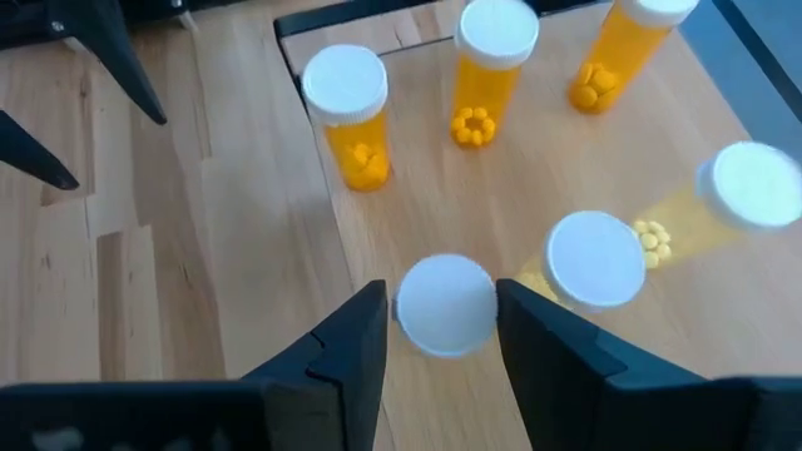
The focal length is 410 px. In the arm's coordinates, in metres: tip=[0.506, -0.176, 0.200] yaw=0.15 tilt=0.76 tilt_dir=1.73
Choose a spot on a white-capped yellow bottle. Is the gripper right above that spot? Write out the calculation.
White-capped yellow bottle: at (446, 305)
Going straight down, the gripper lands at: (448, 295)
Error right in the picture ~ -0.002 m
Error up in the picture ~ -0.004 m
Picture right, in the arm's axes = (cos(yaw), sin(yaw)) = (cos(0.15), sin(0.15)) = (0.989, 0.149)
Picture up, in the arm's axes = (-sin(yaw), cos(yaw)) = (-0.149, 0.989)
Move = error right * picture right + error up * picture up = -0.002 * (0.989, 0.149) + (-0.004) * (-0.149, 0.989) = (-0.001, -0.004) m
New position = tip + move = (0.506, -0.176) + (-0.001, -0.004) = (0.505, -0.180) m
Distance to move = sqrt((-0.001)**2 + (-0.004)**2) = 0.004 m
Lined up (within 0.02 m)? 0.004 < 0.02, so yes
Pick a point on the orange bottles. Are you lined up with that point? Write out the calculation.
Orange bottles: at (348, 129)
Going straight down, the gripper lands at: (448, 295)
Error right in the picture ~ -0.030 m
Error up in the picture ~ 0.054 m
Picture right, in the arm's axes = (cos(yaw), sin(yaw)) = (cos(0.15), sin(0.15)) = (0.989, 0.149)
Picture up, in the arm's axes = (-sin(yaw), cos(yaw)) = (-0.149, 0.989)
Move = error right * picture right + error up * picture up = -0.030 * (0.989, 0.149) + 0.054 * (-0.149, 0.989) = (-0.038, 0.049) m
New position = tip + move = (0.506, -0.176) + (-0.038, 0.049) = (0.468, -0.127) m
Distance to move = sqrt((-0.038)**2 + 0.049**2) = 0.062 m
Lined up (within 0.02 m)? 0.062 >= 0.02, so no
